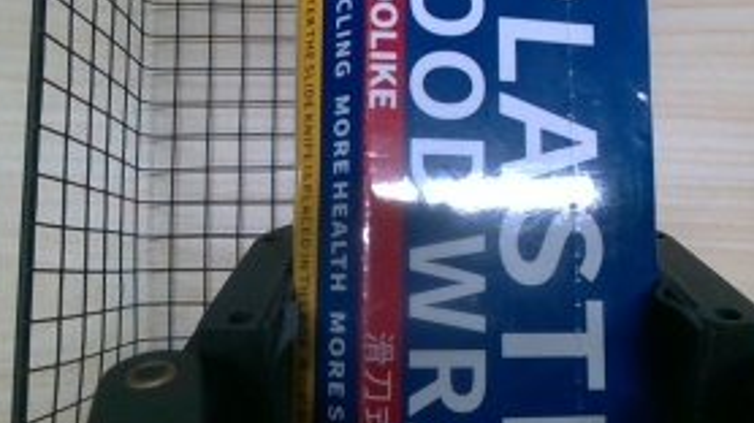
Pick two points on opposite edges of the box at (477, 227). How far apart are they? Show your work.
Actual span ~ 5.1 cm
Edges: (296, 227), (655, 227)
Apparent span = 655 - 296 = 359 px
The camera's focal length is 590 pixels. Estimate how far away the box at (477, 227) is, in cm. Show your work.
Distance = focal length * actual span / apparent span = 590 * 5.1 / 359 = 8.4 cm
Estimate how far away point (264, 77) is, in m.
0.233
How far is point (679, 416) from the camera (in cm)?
7.7
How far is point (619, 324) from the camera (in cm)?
8.1
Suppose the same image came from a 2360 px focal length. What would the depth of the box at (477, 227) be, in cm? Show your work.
Distance = focal length * actual span / apparent span = 2360 * 5.1 / 359 = 33.5 cm
